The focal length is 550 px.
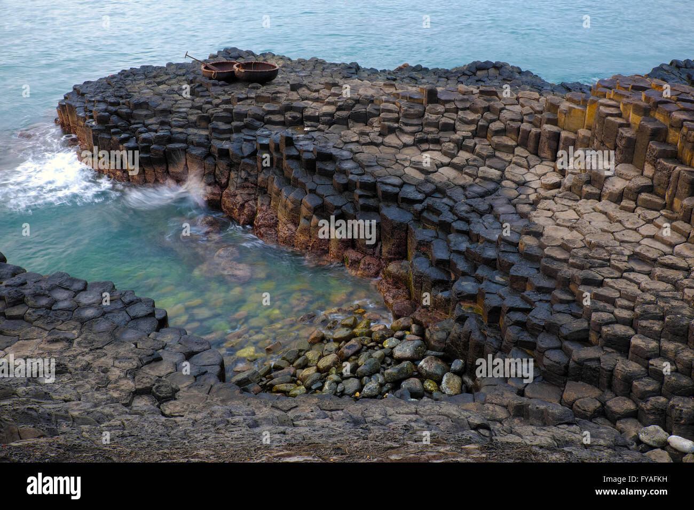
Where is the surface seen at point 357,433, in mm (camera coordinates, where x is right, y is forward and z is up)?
(91, 4578, -1493)

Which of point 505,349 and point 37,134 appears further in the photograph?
point 37,134

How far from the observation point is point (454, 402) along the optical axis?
5.90 m

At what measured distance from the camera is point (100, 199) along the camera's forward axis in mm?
11578

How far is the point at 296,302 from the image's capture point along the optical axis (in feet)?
27.8

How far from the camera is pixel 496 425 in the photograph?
5.08m

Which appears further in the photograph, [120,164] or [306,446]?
[120,164]

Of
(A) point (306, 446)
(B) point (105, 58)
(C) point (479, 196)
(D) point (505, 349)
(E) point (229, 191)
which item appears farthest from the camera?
(B) point (105, 58)

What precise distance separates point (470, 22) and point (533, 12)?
4585 mm

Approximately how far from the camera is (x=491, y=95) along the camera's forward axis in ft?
33.5

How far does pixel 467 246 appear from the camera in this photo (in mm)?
7535

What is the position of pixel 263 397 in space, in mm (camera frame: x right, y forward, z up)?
(-915, 6039, -1569)

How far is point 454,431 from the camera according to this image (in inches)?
188

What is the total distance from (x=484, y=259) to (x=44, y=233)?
27.9 feet

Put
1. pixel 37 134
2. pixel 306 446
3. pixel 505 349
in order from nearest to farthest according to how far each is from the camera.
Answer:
pixel 306 446 < pixel 505 349 < pixel 37 134

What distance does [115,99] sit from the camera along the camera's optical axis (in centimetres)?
1255

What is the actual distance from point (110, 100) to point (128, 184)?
221cm

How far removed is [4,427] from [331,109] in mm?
8220

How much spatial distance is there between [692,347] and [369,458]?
11.5 feet

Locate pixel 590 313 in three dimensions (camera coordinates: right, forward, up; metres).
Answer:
(2.60, 5.85, -0.63)

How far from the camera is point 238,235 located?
10.3 meters

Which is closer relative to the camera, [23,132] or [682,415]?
[682,415]
